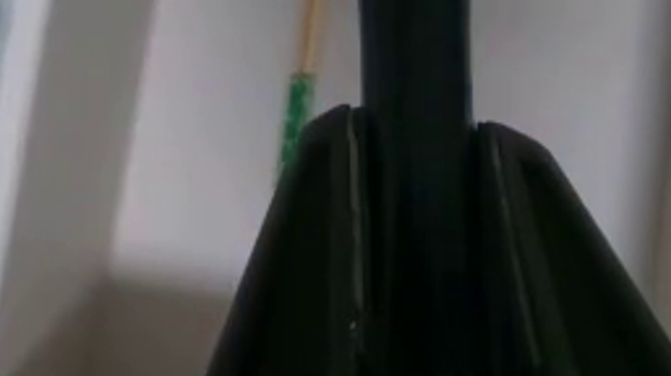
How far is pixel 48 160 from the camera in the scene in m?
0.411

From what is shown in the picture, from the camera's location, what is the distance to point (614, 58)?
48.3cm

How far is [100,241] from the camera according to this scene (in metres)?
0.498

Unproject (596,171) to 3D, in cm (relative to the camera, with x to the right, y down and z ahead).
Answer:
(15.0, -1.0, 48.7)

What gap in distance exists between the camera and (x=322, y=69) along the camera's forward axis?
1.657 ft

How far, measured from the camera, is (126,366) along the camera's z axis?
20.23 inches

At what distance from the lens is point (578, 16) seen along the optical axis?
484mm

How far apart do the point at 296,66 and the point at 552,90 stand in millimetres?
150

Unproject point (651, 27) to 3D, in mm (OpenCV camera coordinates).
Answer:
(180, -92, 479)

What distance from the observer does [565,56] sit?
1.594ft

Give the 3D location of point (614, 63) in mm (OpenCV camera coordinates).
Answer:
(160, -71, 483)

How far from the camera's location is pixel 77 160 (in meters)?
0.445

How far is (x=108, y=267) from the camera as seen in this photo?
0.513 meters

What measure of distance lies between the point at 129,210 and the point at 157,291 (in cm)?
5.2
